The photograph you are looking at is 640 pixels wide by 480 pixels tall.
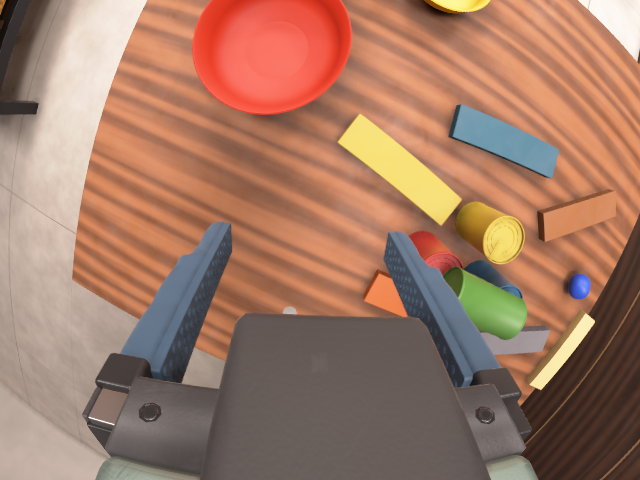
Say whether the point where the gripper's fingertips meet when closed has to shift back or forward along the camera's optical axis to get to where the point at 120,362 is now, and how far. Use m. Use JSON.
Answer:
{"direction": "back", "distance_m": 0.101}

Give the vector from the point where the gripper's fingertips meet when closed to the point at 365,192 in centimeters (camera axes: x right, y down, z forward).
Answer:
(6.4, -6.1, 24.1)

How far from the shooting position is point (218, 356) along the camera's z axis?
1.617 feet

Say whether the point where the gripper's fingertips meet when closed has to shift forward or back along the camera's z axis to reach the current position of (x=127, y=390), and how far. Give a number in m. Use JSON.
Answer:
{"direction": "back", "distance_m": 0.107}

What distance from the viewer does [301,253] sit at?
0.436 meters

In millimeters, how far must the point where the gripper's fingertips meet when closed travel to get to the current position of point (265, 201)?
262

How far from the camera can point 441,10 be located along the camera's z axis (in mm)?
315

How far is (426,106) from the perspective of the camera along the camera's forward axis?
0.375m

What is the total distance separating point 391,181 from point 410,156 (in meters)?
0.039

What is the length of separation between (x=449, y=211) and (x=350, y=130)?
0.533 feet

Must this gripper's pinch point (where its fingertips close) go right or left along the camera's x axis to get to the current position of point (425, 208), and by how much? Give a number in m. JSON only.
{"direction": "right", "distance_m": 0.139}

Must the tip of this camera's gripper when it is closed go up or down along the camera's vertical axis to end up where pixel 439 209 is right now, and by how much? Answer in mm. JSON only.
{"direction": "up", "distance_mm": 40}

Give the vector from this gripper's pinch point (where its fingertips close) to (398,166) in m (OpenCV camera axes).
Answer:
(0.101, -0.090, 0.213)

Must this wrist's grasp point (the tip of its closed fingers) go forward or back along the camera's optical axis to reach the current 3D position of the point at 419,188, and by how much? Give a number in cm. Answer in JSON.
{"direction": "forward", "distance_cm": 22.0}

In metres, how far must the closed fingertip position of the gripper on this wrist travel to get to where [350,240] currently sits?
0.264

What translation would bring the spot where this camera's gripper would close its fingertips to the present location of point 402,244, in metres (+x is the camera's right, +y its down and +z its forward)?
(0.045, 0.001, -0.015)

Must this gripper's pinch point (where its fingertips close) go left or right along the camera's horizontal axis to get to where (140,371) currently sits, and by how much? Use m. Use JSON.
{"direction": "left", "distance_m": 0.039}

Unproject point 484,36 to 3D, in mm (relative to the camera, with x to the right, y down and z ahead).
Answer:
(222, -275, 340)

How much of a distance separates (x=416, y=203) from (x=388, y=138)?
8.8 cm

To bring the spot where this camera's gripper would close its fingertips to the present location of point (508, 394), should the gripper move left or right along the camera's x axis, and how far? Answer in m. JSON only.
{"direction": "right", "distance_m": 0.056}
